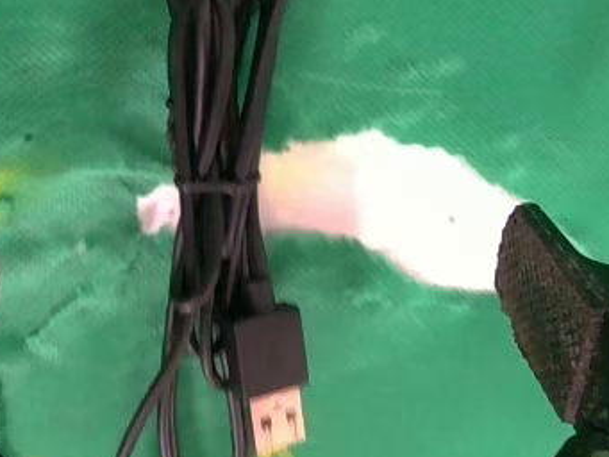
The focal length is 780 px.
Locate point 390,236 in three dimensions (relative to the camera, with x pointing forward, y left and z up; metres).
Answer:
(0.195, -0.020, -0.002)

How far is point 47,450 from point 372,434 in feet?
0.27

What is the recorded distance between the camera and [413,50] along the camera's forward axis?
0.18 metres

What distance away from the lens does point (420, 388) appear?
0.673 ft

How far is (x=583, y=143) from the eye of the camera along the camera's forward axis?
20.0 cm

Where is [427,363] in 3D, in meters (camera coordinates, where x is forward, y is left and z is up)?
(0.204, -0.030, -0.033)

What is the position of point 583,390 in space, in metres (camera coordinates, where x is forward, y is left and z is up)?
(0.123, -0.040, -0.024)

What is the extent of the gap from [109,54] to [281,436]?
10.0 cm

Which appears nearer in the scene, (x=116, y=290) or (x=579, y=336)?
(x=579, y=336)

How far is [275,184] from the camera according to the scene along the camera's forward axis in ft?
0.61

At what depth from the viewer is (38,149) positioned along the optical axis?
17.2cm

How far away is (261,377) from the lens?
0.18 metres

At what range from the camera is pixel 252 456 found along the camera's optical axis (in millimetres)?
193

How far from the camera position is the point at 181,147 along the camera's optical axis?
0.17m

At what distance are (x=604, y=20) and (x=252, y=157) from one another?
9.2cm

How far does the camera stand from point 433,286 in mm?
200

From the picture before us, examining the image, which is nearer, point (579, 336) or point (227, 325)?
point (579, 336)

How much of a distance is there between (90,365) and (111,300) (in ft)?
0.06

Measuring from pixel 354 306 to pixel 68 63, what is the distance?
0.09m

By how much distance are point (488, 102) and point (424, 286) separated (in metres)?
0.05
